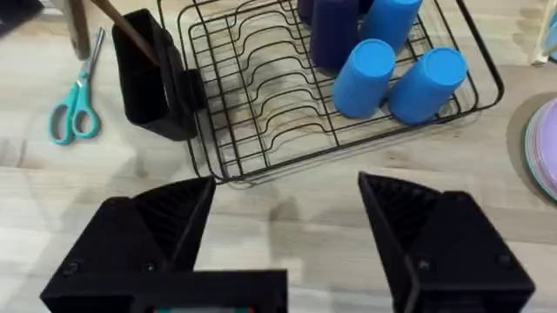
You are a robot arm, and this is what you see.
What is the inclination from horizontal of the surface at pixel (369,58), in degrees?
around 2 degrees
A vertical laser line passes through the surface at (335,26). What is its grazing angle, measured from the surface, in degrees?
around 20 degrees
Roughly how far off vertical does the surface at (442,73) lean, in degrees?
around 89 degrees
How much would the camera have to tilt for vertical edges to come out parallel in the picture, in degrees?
around 77 degrees
